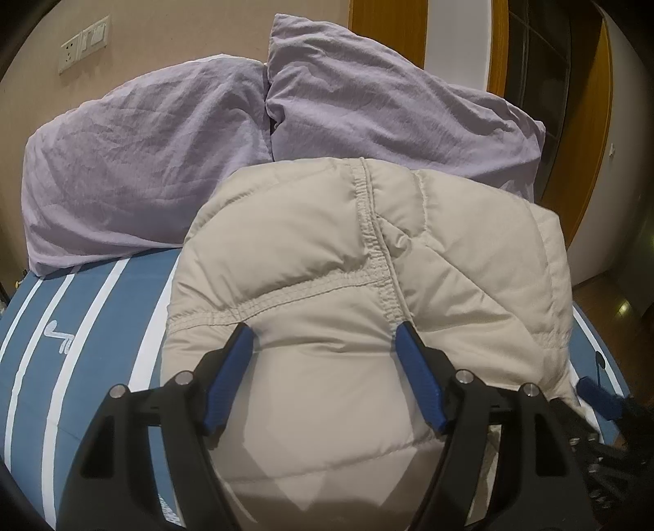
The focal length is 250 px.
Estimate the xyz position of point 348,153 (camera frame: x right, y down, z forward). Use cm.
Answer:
(3.1, -15.2, 31.7)

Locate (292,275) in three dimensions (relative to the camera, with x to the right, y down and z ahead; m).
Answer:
(-0.016, 0.005, 0.123)

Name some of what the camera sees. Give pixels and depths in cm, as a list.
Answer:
- beige puffer jacket (348, 294): 11.8 cm

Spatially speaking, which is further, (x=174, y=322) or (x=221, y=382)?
(x=174, y=322)

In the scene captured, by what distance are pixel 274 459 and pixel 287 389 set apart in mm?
34

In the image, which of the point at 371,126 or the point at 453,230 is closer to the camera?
the point at 453,230

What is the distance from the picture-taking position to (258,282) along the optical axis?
0.123 metres

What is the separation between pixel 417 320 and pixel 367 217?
0.195ft

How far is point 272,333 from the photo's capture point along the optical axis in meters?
0.116

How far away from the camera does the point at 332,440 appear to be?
85 mm

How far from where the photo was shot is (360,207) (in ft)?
0.436

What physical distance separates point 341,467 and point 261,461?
3.4 cm

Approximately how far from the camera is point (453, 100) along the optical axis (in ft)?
1.063

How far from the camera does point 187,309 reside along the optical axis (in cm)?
12.5

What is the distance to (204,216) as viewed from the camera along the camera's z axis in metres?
0.159

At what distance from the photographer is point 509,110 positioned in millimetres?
350

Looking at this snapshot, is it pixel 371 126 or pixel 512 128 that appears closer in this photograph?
pixel 371 126

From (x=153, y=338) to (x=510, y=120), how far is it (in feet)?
2.384
